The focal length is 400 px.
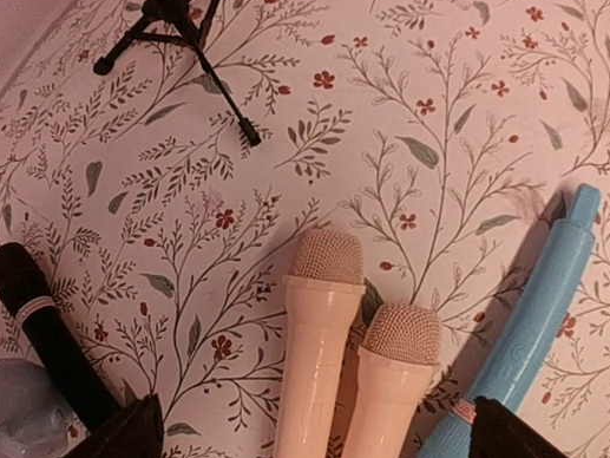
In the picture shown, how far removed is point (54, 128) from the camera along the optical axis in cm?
33.4

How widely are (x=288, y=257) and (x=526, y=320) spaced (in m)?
0.159

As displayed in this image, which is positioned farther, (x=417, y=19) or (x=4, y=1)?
(x=4, y=1)

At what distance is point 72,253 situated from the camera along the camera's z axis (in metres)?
0.304

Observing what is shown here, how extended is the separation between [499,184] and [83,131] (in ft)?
1.153

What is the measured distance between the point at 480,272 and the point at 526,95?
14.2cm

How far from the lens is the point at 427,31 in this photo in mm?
286

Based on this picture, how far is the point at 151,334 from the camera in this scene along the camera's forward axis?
279 millimetres

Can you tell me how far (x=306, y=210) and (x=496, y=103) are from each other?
0.163 metres

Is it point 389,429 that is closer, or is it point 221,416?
point 389,429

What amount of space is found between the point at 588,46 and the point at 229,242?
33.9cm

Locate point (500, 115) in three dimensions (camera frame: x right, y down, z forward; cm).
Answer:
(14.4, -8.4, 26.4)

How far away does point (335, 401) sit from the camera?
24.9 centimetres

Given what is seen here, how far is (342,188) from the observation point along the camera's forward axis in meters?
0.274

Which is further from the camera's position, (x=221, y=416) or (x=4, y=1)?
(x=4, y=1)

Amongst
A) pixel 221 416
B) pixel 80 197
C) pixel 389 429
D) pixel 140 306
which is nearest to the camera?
pixel 389 429

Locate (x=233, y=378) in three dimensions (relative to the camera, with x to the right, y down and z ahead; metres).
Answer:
(-0.050, 0.103, 0.263)

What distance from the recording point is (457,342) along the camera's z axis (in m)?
0.242

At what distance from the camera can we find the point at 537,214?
0.812ft

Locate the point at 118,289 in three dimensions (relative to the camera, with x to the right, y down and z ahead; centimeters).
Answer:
(-14.6, 4.8, 29.0)

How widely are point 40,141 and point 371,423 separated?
1.248ft

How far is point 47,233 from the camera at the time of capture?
313 mm

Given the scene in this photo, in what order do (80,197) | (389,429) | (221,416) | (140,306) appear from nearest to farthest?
(389,429), (221,416), (140,306), (80,197)
